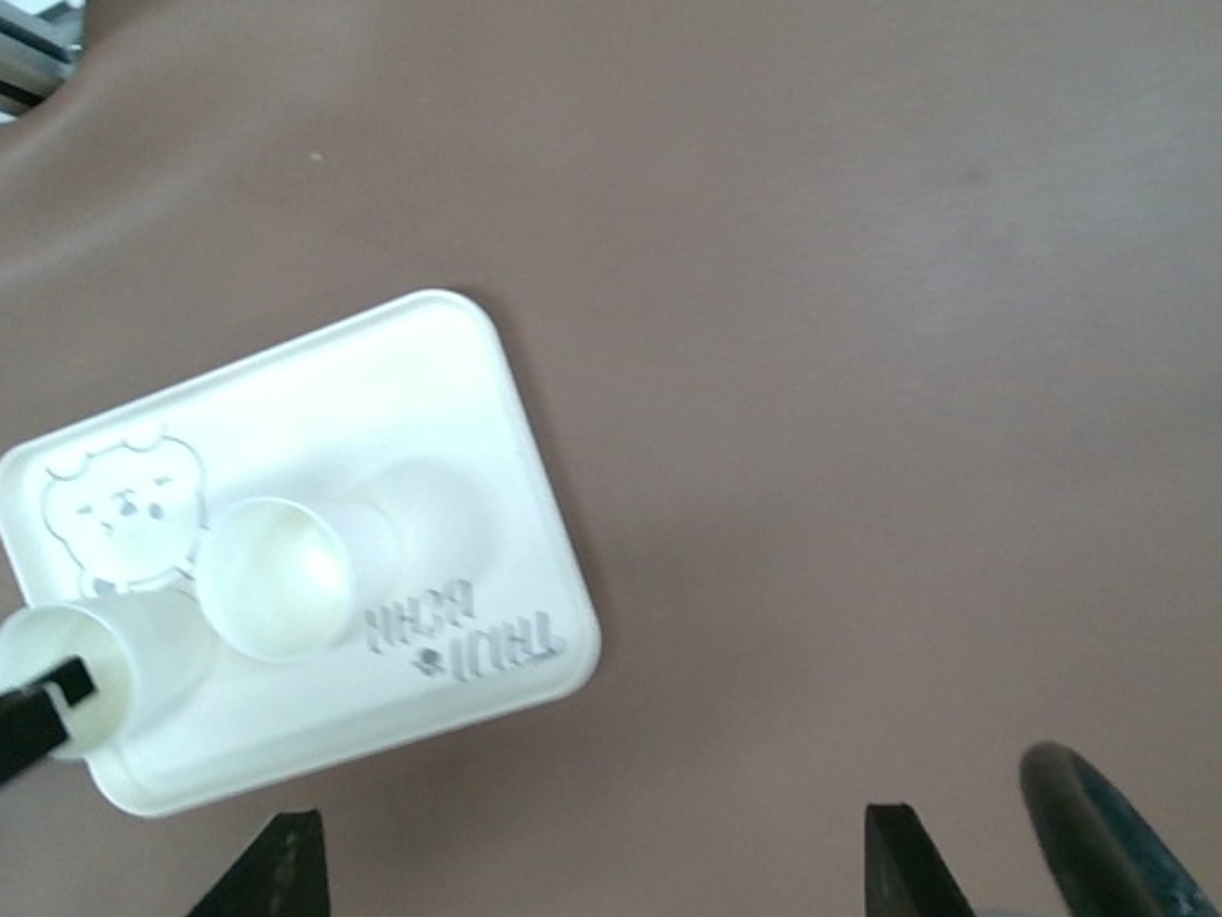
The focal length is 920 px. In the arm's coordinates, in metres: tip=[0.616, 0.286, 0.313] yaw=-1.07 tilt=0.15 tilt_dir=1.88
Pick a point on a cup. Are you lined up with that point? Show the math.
Cup: at (145, 643)
Spot straight below the gripper: (719, 550)
Gap right in the image ≈ -0.273 m
Gap up in the image ≈ -0.037 m
Image right, in the arm's axes = (cos(yaw), sin(yaw)) = (cos(-1.07), sin(-1.07)) = (0.480, -0.877)
Image up, in the arm's axes = (-sin(yaw), cos(yaw)) = (0.877, 0.480)
Move = gap right · image right + gap up · image up = -0.273 · (0.480, -0.877) + (-0.037) · (0.877, 0.480) = (-0.163, 0.222) m
Goal = tip + move = (0.616, 0.286) + (-0.163, 0.222) = (0.453, 0.508) m
Distance to move = √((-0.163)² + 0.222²) = 0.275 m
Lined up (within 0.02 m)? 0.275 ≥ 0.02, so no
